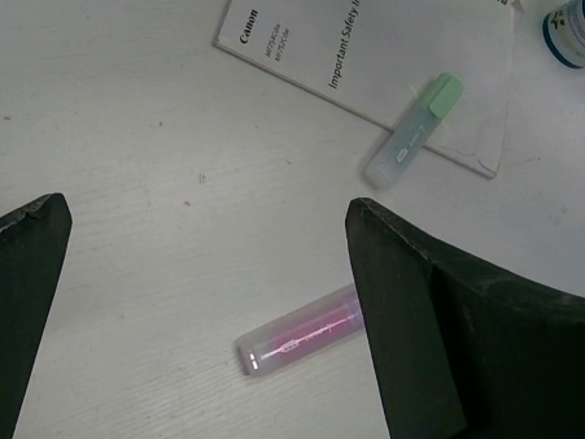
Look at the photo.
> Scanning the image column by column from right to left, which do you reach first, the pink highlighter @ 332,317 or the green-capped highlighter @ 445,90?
the green-capped highlighter
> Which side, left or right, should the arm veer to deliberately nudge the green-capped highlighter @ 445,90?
right
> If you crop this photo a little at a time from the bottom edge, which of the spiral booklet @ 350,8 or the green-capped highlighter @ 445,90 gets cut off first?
the green-capped highlighter
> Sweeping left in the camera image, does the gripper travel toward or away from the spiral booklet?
away from
